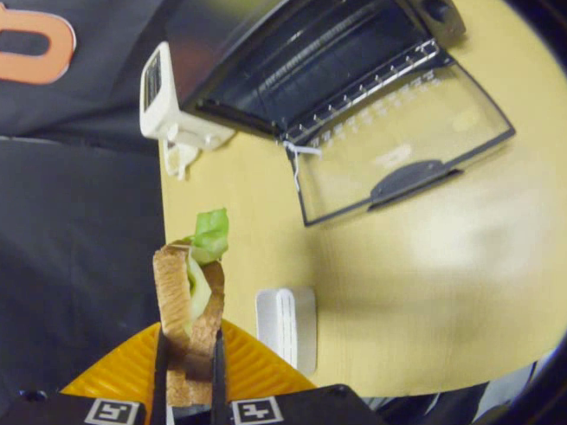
Query: between the spot at (81,75) and the spot at (76,259) which is further from camera
a. the spot at (76,259)
b. the spot at (81,75)
Result: a
Query: how far behind the spot at (208,75), depth-wise, is the spot at (115,35)?
a. 36 cm
b. 20 cm
c. 12 cm
Result: b
Query: Is it the case that the spot at (211,72) is closer to the camera than the spot at (144,401)?
a. No
b. Yes
Result: a
Query: the spot at (89,268) further than 200 cm from cam
a. Yes
b. No
Result: b
